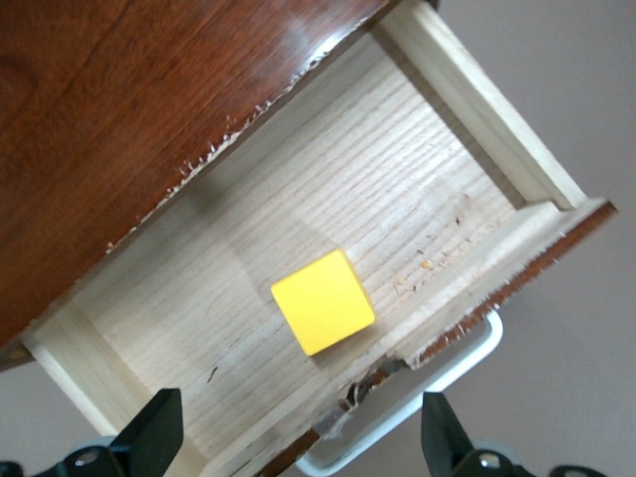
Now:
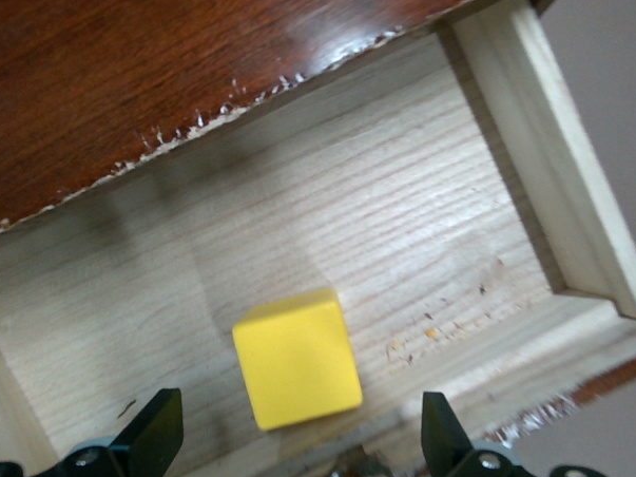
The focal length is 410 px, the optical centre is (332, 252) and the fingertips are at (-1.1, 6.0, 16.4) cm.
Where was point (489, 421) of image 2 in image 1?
[467, 308]
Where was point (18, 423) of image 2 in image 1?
[142, 399]
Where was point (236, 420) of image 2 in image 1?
[294, 365]
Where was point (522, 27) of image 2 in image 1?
[422, 17]
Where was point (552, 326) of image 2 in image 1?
[510, 232]
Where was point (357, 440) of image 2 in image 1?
[381, 352]
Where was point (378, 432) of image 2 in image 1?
[395, 342]
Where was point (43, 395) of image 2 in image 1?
[152, 377]
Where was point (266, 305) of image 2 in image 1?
[294, 273]
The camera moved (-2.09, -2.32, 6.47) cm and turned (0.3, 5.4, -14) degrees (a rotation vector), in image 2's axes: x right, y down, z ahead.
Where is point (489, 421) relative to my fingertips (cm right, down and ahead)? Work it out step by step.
In image 1: (467, 308)
Lens distortion: small
Corrected for the turn = (467, 308) rotated by (-0.3, -5.4, 14) degrees = (409, 334)
Shift in y = 334 − 421 = -87 px
Pixels from centre = 334 − 252 = 82 px
Depth = (focal length × move down − pixels from centre × move ahead) / shift = (410 × (-2.32) − 82 × 6.47) / (-87) = (-951.2 − 530.54) / (-87) = -1481.74 / (-87) = 17.0 cm
Right of the camera = (x − centre x) × depth / focal length = (489 − 332) × 17.0 / 410 = 6.5 cm
Down from the camera = (y − centre y) × depth / focal length = (421 − 252) × 17.0 / 410 = 7.0 cm
Offset = (right, down, depth) − fingertips = (6.5, 7.0, 17.0) − (-1.1, 6.0, 16.4) = (7.6, 1.0, 0.6) cm
If I closed now, would that point be between the fingertips? no
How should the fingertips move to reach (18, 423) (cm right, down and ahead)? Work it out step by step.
In image 1: (142, 399)
Lens distortion: small
Corrected for the turn = (142, 399) rotated by (-0.3, -5.4, 14) degrees = (60, 351)
Shift in y = 351 − 423 = -72 px
Pixels from centre = 351 − 252 = 99 px
Depth = (focal length × move down − pixels from centre × move ahead) / shift = (410 × (-2.32) − 99 × 6.47) / (-72) = (-951.2 − 640.53) / (-72) = -1591.73 / (-72) = 22.1 cm
Right of the camera ≈ -17.2 cm
Down from the camera ≈ 9.3 cm
Offset = (right, down, depth) − fingertips = (-17.2, 9.3, 22.1) − (-1.1, 6.0, 16.4) = (-16.1, 3.3, 5.7) cm
If I closed now, would that point be between the fingertips? no
